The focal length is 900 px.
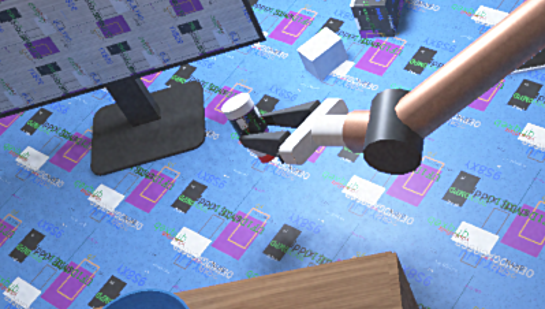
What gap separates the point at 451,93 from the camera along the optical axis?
3.554 ft

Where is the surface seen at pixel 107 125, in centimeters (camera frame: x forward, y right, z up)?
(174.2, -30.7, 5.5)

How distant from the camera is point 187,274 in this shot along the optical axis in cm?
148.0

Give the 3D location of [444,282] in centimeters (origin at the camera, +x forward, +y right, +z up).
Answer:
(131.6, 25.3, -18.9)

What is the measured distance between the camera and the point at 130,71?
5.240 feet

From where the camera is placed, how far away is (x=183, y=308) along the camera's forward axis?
3.439ft

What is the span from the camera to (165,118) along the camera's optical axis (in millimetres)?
1704

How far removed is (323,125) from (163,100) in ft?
1.889

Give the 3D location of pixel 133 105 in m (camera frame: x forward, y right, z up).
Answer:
(1.675, -0.250, 0.088)

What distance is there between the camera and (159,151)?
5.437ft

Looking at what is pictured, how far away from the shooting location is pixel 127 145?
169.1cm

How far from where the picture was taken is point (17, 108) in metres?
1.643

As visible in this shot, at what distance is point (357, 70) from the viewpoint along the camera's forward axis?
1.638 meters
